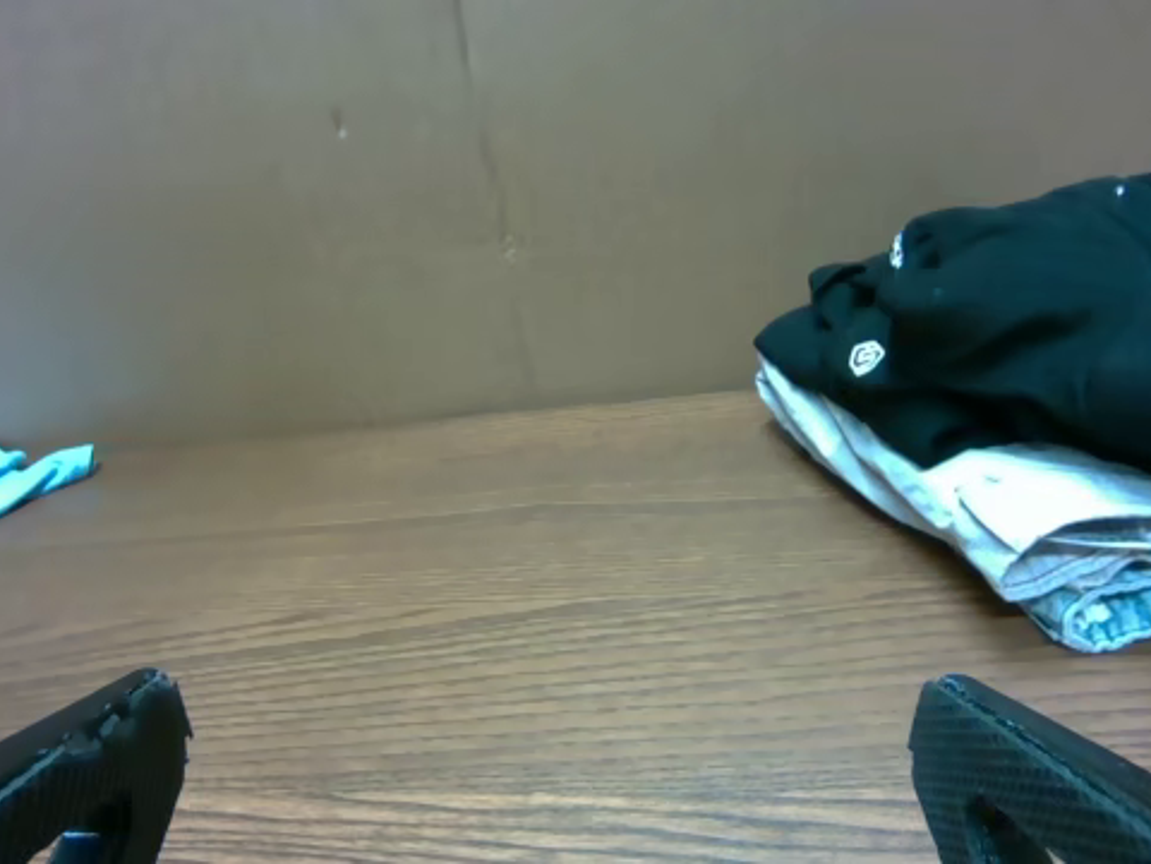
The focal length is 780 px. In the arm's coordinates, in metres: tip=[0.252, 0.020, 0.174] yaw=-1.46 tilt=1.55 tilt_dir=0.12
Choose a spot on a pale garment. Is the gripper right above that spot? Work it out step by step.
Pale garment: pixel (986, 502)
Spot straight below the gripper: below the image
Offset right in the image ≈ 0.169 m
Offset up in the image ≈ 0.217 m
Image right, in the arm's axes = (cos(yaw), sin(yaw)) = (cos(-1.46), sin(-1.46)) = (0.111, -0.994)
Image up, in the arm's axes = (-sin(yaw), cos(yaw)) = (0.994, 0.111)
Move = offset right × image right + offset up × image up = 0.169 × (0.111, -0.994) + 0.217 × (0.994, 0.111) = (0.234, -0.144) m
Goal = tip + move = (0.252, 0.020) + (0.234, -0.144) = (0.486, -0.124) m
Length of the move = √(0.234² + (-0.144)²) = 0.275 m
Lined up (within 0.02 m)? 0.275 ≥ 0.02, so no
